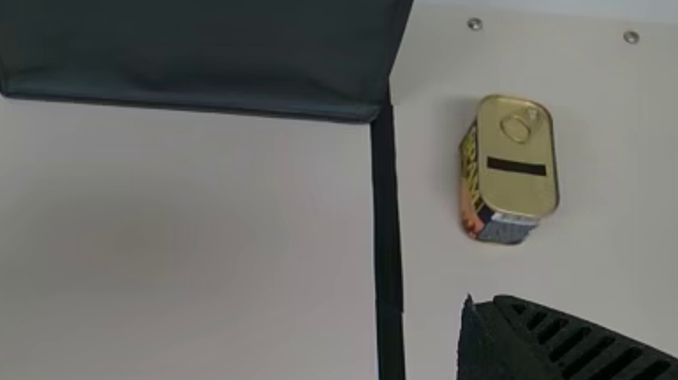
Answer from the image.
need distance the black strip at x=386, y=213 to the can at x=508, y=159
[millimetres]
~92 millimetres
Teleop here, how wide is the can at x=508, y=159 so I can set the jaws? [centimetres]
~6.5 centimetres
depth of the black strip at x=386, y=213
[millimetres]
~508 millimetres
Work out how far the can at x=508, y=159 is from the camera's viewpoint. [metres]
~0.482 metres
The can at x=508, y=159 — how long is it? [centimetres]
~10.8 centimetres
